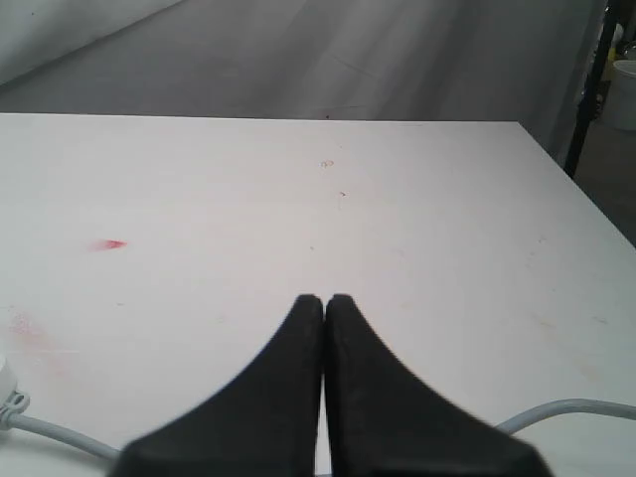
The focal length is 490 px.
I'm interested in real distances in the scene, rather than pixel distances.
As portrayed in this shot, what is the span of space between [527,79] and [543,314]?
72.5 centimetres

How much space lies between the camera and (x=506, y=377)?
0.326m

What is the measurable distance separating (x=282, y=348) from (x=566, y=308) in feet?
1.177

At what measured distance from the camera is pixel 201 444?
0.182ft

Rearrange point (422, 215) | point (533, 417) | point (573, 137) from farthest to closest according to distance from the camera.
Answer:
1. point (573, 137)
2. point (422, 215)
3. point (533, 417)

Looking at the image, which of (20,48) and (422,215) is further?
(20,48)

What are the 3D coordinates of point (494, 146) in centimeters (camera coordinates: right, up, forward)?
(22.5, 9.1, 62.6)

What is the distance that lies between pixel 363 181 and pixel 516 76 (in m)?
0.591

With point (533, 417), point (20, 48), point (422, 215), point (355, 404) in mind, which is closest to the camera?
point (355, 404)

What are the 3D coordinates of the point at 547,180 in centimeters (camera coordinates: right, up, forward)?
(25.9, 4.2, 55.6)

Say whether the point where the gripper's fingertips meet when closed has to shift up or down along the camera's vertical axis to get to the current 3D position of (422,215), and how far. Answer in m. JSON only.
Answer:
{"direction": "up", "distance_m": 0.036}

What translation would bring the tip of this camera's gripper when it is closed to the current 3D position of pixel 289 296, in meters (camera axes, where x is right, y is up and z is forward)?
(-0.023, -0.028, 0.261)

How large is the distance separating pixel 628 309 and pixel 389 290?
18.5cm

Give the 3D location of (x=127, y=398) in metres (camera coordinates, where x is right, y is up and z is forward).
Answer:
(-0.114, -0.109, 0.298)

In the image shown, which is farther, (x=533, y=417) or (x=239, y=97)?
(x=239, y=97)

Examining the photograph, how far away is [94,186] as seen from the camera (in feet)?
1.660

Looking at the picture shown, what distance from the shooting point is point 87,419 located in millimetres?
286

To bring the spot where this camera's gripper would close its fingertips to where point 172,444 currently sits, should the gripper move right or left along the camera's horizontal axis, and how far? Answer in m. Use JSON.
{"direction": "left", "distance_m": 0.018}

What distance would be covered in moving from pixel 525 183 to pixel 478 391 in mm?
305

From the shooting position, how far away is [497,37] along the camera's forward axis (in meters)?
0.924

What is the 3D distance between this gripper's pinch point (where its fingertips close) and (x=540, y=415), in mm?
222

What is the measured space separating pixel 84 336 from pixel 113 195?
0.192m

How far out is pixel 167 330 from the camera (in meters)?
0.346

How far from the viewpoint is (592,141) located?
2474mm

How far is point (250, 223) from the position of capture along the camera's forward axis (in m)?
0.463

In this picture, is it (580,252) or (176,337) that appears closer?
(176,337)

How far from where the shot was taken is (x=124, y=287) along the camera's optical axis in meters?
0.381
